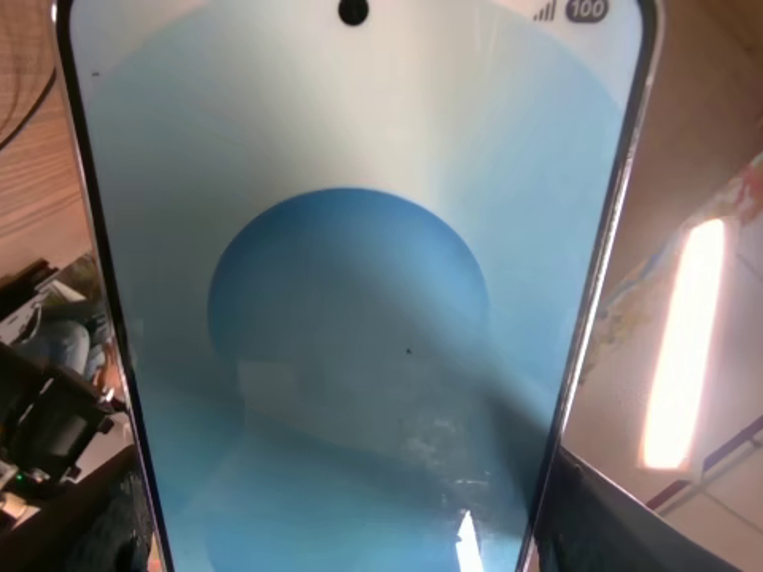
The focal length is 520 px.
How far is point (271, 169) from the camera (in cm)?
6.9
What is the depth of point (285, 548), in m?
0.096
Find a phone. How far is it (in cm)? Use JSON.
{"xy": [352, 153], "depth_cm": 6.7}
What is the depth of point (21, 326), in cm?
53.9
